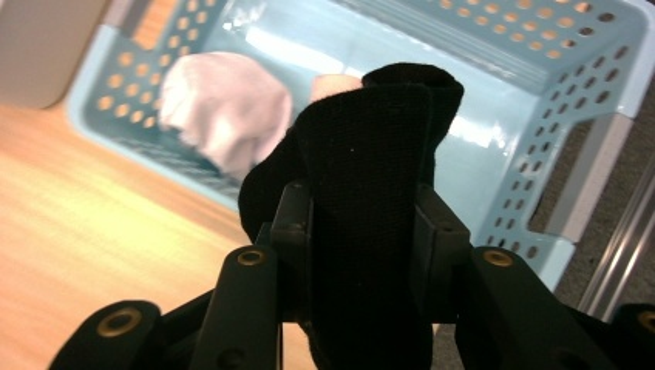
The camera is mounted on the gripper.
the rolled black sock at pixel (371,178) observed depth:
8 centimeters
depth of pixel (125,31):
20 centimeters
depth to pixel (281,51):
28 centimeters
